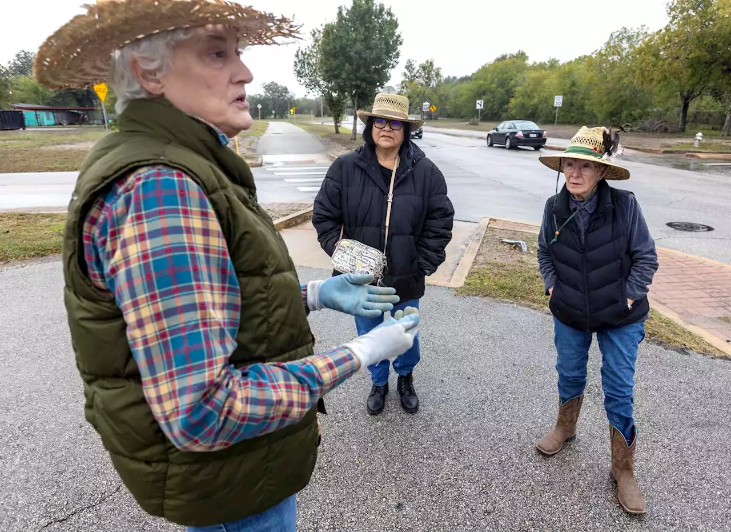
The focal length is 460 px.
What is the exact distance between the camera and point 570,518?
7.47 ft

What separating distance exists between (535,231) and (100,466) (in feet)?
21.6

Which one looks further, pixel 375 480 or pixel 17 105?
pixel 17 105

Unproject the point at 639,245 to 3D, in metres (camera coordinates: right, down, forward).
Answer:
(1.41, -0.11, 2.38)

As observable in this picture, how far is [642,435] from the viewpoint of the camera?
286 centimetres

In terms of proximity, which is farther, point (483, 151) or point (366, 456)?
point (483, 151)

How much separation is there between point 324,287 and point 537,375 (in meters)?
2.42

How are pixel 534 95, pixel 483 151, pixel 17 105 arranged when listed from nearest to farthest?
pixel 483 151
pixel 534 95
pixel 17 105

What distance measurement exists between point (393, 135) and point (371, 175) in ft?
0.95

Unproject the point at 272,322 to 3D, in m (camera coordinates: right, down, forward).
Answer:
(-0.22, 0.14, 1.12)

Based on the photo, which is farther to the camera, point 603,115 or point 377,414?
point 603,115

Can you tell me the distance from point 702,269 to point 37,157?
22670mm

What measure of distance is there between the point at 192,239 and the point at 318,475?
2.04 meters

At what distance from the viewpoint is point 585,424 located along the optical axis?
295cm

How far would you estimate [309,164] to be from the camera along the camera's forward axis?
17672 millimetres

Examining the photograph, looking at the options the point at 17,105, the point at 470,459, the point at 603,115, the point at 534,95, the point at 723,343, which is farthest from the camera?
the point at 17,105

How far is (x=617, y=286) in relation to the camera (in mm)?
2396

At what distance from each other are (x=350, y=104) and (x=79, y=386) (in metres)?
26.2

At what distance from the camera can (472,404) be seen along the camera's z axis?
3.15 m

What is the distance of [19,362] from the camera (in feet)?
12.0

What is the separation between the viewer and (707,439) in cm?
279

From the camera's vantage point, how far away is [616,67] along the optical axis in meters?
35.5

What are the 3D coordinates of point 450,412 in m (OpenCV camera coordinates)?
(0.57, 0.98, 3.08)
